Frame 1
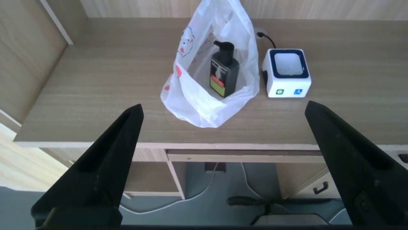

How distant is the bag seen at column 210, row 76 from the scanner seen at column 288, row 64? Approximately 7.2in
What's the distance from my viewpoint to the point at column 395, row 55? Approximately 23.6in
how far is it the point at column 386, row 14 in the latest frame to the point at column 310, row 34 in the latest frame Approximately 10.5in
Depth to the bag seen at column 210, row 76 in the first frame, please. Approximately 19.6in
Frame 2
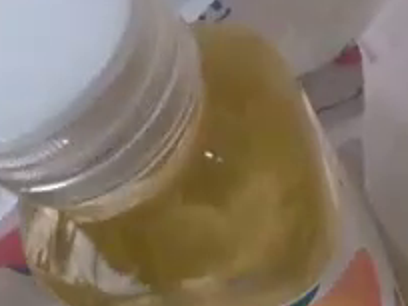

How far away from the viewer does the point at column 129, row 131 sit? Approximately 3.8in
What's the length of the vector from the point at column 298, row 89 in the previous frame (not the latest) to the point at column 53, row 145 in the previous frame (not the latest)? Approximately 21.8in
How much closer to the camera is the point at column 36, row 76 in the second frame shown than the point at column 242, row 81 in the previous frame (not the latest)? 16.7in
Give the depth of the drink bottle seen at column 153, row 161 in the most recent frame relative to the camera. Approximately 4.1in
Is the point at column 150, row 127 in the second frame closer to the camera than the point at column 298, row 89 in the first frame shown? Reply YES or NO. YES
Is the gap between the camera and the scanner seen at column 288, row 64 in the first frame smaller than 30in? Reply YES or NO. YES
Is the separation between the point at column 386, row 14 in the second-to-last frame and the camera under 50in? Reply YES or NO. YES
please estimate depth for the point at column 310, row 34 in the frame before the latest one Approximately 25.8in
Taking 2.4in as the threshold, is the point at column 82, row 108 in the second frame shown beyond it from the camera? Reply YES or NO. YES
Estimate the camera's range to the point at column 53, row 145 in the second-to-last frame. Approximately 18.2in
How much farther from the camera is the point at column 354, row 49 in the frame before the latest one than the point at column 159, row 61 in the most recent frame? 20.4in
